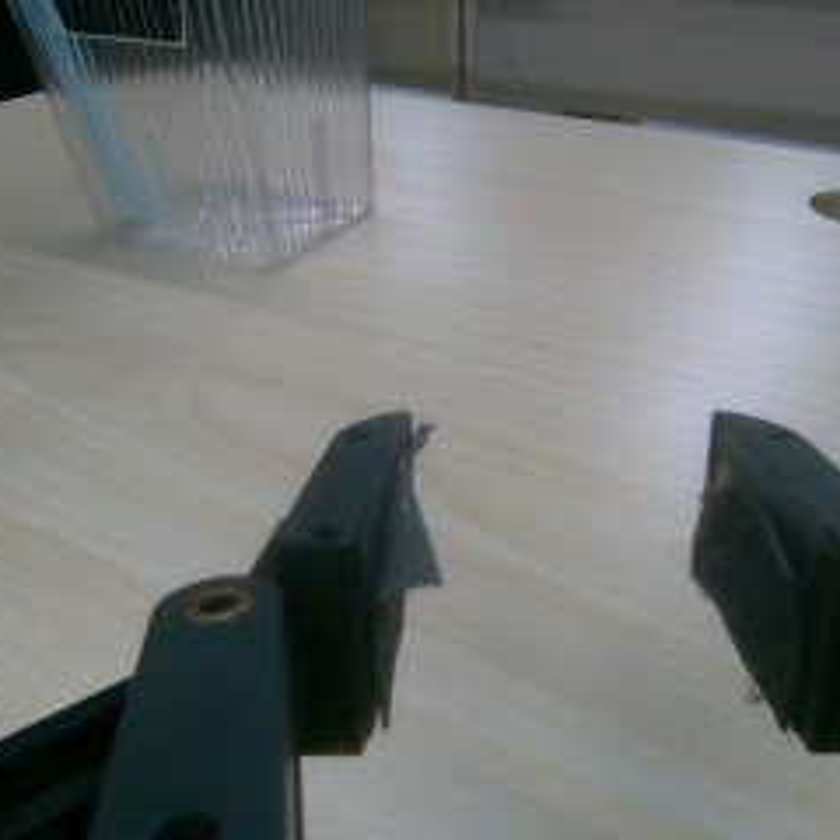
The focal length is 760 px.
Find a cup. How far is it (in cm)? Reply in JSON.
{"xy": [225, 120], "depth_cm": 27.1}
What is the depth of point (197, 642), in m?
0.061
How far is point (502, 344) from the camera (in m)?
0.264
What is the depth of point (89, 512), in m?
0.197
